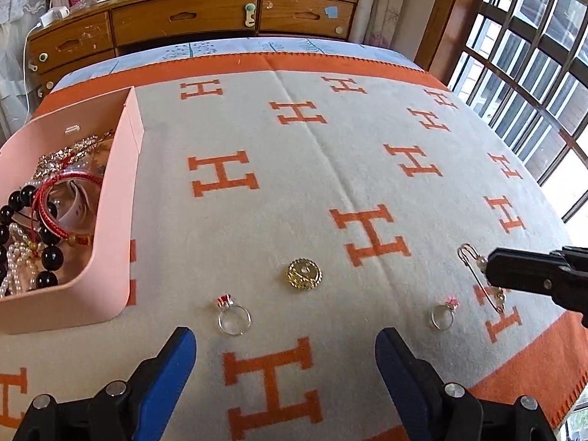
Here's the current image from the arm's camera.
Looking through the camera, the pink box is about 12.3 cm away.
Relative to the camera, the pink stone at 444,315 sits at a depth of 15.8 cm.
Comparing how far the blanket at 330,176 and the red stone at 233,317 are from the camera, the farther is the blanket.
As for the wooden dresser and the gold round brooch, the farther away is the wooden dresser.
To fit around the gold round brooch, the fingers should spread 2.0 cm.
